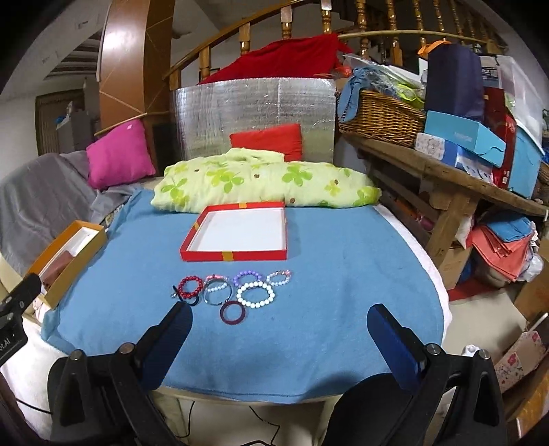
Q1. Does the blue cloth at pixel x=326, y=292 lie beyond 20 centimeters of the camera?
A1. yes

Q2. Estimate how far from the lens the empty red shallow box at pixel x=237, y=236 is.
A2. around 57.4 centimeters

Q3. How far into the scene is the wooden bench at pixel x=446, y=178, counting from the camera?
A3. around 43.1 centimeters

Q4. How far into the scene is the point at x=290, y=348, counting from the camera?
A4. around 32.1 centimeters

Q5. The point at x=287, y=226: less than 40 centimeters from camera?
A5. no

Q6. Using depth, how far is the blue cloth at pixel x=326, y=292 from the wooden bench at pixel x=446, y=178?
A6. around 46.4 centimeters

Q7. 13 centimeters: is the point at x=412, y=342 farther than that from the camera?
A7. no

Q8. Does the point at x=325, y=390 fall at a range of less than 20 centimeters from the camera?
A8. no

